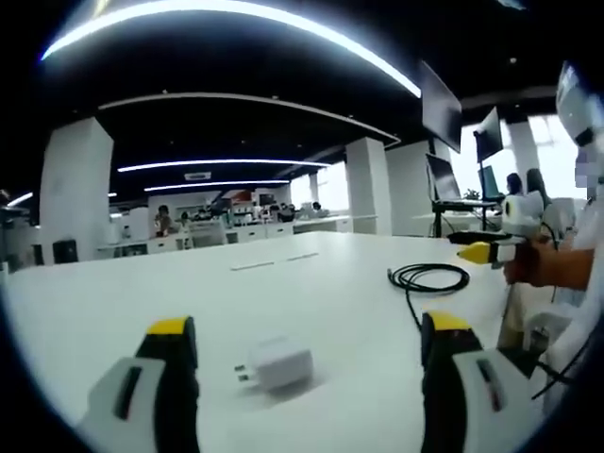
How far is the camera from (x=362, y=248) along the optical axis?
721 millimetres

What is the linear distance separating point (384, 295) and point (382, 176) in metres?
4.928

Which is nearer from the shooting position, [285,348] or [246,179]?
[285,348]

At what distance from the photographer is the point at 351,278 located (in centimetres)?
40.9

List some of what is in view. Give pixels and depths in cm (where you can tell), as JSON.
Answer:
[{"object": "white table", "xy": [113, 302]}, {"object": "white charger adapter", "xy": [277, 366], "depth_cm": 12.4}, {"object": "stand", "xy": [438, 223], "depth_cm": 91.6}]

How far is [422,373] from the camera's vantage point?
117 millimetres

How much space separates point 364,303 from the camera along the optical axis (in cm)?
28.6

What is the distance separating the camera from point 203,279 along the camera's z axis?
1.505ft

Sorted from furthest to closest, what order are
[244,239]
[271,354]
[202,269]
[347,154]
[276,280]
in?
[347,154] > [244,239] > [202,269] > [276,280] > [271,354]

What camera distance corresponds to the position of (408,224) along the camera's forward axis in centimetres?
494.4

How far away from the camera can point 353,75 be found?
232.7cm

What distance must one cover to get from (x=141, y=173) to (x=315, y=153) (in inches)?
208.09

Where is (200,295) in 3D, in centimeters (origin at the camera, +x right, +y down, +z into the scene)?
(-21.7, 14.5, 35.1)

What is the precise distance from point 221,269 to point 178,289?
18.4cm

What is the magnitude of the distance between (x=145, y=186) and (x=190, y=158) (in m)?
2.283

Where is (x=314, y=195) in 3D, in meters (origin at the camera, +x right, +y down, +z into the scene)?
(0.284, -0.958, 6.331)

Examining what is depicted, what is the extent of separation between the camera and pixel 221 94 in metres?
2.240

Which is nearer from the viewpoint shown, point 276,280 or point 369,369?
point 369,369
